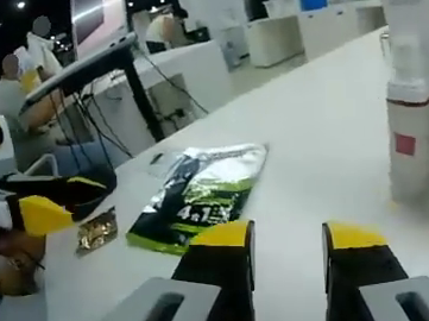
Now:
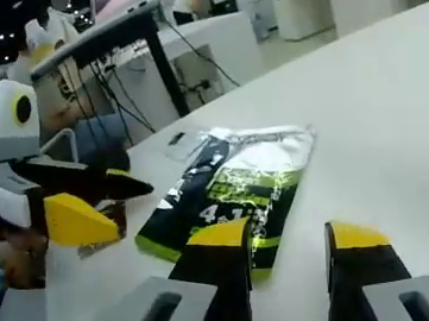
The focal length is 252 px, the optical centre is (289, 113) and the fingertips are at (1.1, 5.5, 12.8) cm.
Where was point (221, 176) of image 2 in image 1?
[193, 185]
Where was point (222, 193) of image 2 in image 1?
[194, 197]
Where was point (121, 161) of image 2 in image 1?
[98, 177]
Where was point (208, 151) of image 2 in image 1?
[183, 167]
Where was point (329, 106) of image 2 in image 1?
[283, 126]
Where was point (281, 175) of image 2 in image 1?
[239, 181]
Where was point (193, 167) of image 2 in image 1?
[171, 180]
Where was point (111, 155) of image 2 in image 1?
[90, 175]
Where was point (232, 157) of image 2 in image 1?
[202, 171]
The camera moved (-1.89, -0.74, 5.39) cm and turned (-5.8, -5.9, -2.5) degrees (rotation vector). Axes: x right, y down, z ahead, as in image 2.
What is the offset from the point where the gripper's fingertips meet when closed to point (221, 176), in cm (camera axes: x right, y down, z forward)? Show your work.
Match in image 1: (193, 185)
Lens distortion: too large to triangulate
Depth ≈ 20.6 cm
Right of the camera ≈ -5.8 cm
Down from the camera ≈ 5.4 cm
From the fingertips = (right, down, depth) − fingertips = (-5.8, 5.4, 20.6) − (1.1, 5.5, 12.8) = (-6.9, -0.1, 7.8) cm
If I closed now, would that point be between the fingertips? no
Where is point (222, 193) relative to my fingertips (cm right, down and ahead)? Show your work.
Match in image 1: (194, 197)
Lens distortion: too large to triangulate
Depth ≈ 18.6 cm
Right of the camera ≈ -5.2 cm
Down from the camera ≈ 6.3 cm
From the fingertips = (right, down, depth) − fingertips = (-5.2, 6.3, 18.6) − (1.1, 5.5, 12.8) = (-6.3, 0.8, 5.8) cm
If I closed now, would that point be between the fingertips? no
